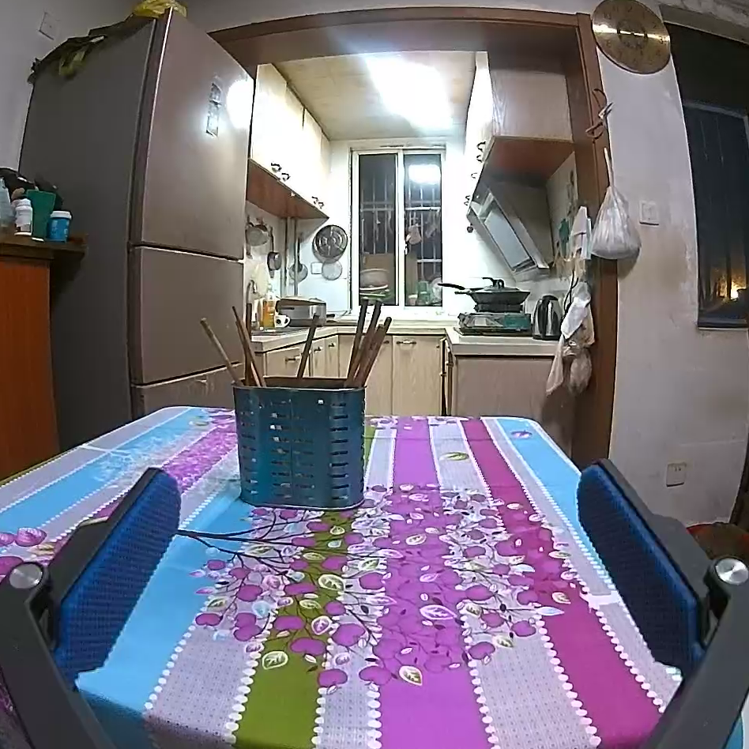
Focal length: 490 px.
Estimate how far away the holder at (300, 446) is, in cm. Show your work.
Physical span ≈ 14.3 cm
Opposite edges: (238, 443), (363, 443)
Span in the image = 363 - 238 = 125 px
Distance = focal length · physical span / span in the image = 490 · 14.3 / 125 = 56.1 cm
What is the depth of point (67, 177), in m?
1.153
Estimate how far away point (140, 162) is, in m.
1.086
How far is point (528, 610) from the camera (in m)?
0.325
